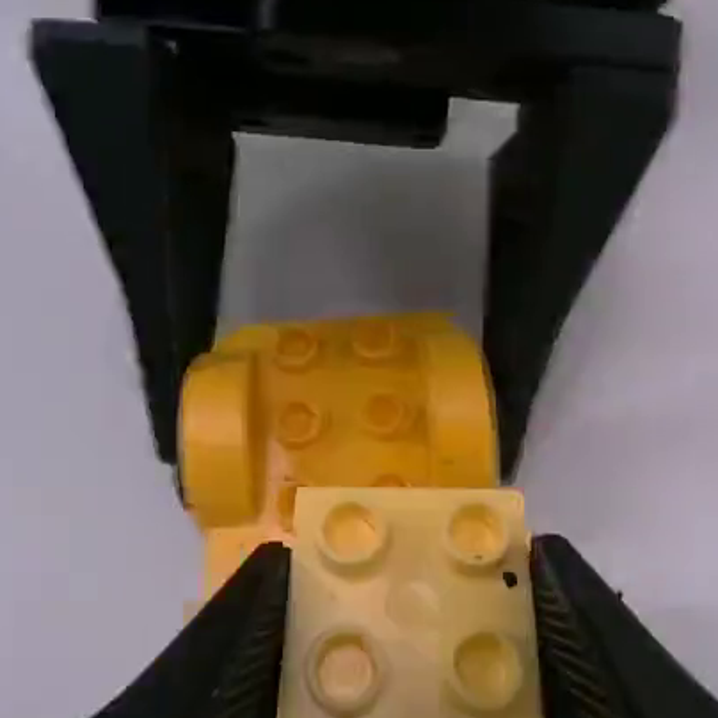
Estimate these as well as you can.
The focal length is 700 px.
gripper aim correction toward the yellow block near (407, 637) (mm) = left: 1 / down: 2
